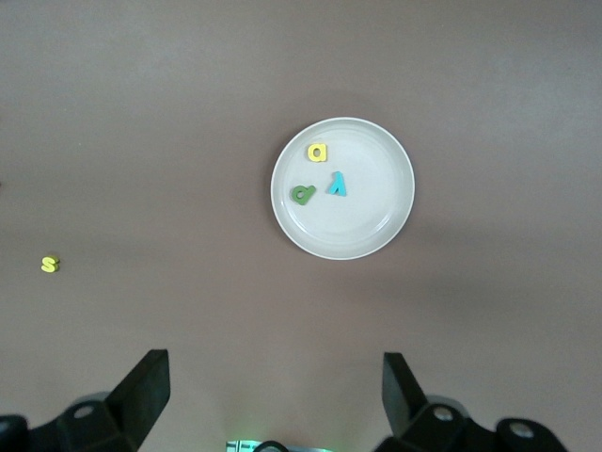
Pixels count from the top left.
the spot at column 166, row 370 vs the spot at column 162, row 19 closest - The spot at column 166, row 370.
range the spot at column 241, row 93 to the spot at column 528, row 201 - 44 cm.
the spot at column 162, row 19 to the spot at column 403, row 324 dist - 56 cm.
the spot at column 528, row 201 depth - 53 cm.
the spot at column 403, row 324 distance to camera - 58 cm.
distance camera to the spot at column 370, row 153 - 50 cm.
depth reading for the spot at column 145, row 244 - 55 cm.
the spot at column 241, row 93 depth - 49 cm.
